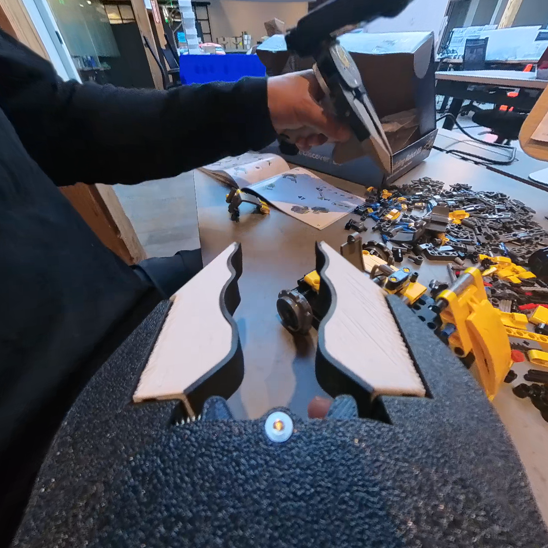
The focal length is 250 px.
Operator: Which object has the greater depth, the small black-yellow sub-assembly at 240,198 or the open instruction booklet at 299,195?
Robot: open instruction booklet
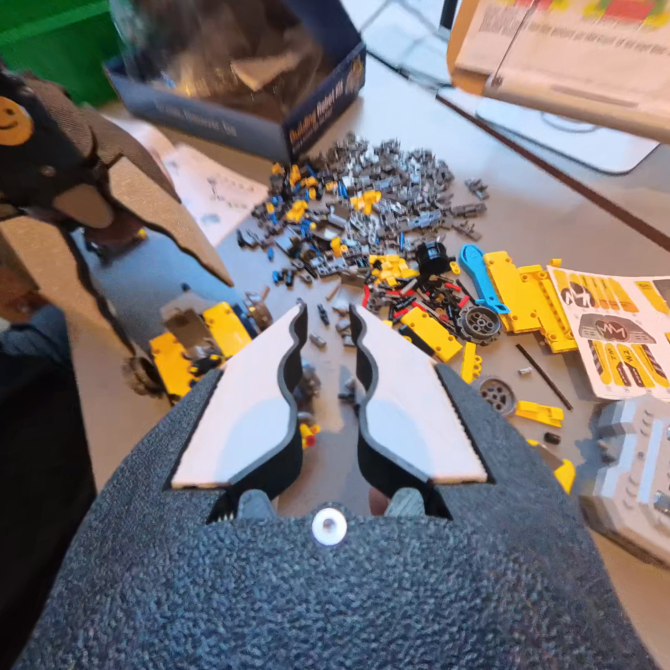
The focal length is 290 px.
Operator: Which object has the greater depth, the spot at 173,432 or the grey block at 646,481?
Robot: grey block at 646,481
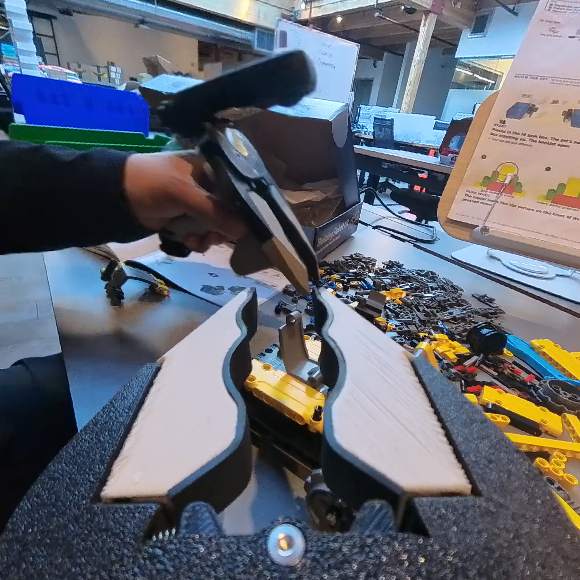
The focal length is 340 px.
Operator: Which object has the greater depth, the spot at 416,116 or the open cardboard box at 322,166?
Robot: spot at 416,116
